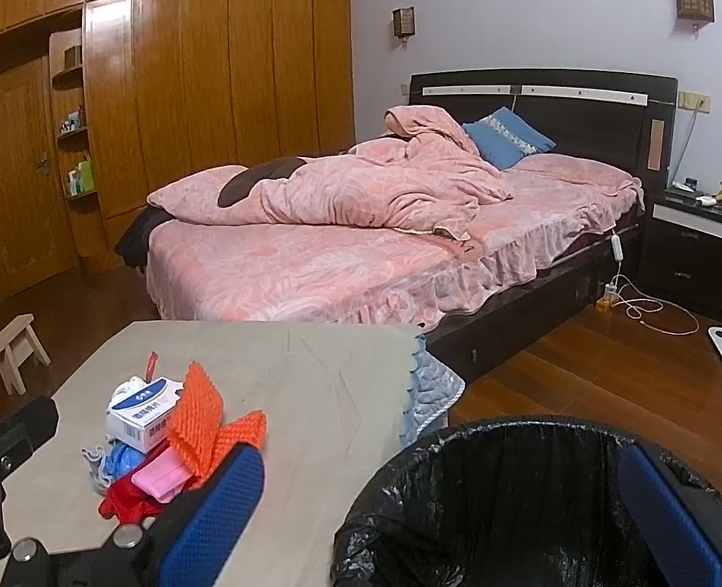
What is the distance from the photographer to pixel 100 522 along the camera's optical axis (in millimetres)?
352

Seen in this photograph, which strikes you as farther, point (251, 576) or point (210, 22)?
point (210, 22)

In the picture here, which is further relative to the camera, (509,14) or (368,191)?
(509,14)

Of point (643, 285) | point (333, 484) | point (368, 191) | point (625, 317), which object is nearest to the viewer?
point (333, 484)

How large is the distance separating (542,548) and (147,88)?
3436 mm

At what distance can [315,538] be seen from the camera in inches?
13.06

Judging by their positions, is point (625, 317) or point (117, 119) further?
point (117, 119)

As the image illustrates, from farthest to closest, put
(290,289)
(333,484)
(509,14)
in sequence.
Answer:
1. (509,14)
2. (290,289)
3. (333,484)

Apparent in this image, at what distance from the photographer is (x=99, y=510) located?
0.356 metres

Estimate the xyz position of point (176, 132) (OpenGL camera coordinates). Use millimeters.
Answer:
(-1452, 1232, -2923)

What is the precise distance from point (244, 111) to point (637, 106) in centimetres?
280.2

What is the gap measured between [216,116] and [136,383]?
10.269ft

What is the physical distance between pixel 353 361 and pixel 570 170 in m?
1.743

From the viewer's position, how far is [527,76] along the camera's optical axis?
2167mm

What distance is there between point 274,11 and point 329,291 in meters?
3.155

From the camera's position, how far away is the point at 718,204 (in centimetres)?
135.9

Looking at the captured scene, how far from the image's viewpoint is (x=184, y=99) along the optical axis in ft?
9.396

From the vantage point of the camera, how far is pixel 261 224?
4.794ft

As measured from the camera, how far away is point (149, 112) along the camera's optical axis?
2.739 metres

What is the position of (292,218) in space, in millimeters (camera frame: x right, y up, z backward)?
(-228, 245, -1387)

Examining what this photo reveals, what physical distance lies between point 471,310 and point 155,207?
1.588 meters

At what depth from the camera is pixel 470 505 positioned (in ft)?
1.316

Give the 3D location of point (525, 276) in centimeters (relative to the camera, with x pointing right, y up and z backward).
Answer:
(52.1, 5.9, -129.9)
